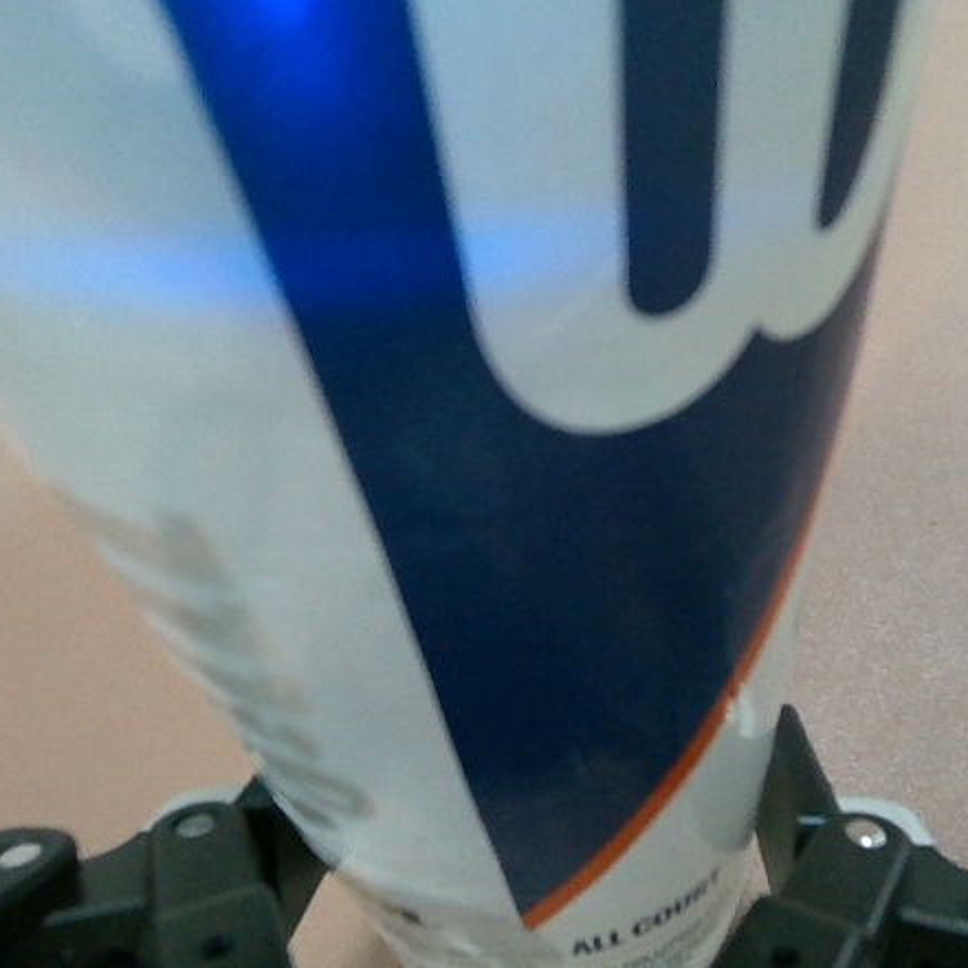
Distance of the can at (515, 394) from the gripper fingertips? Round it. 13 cm
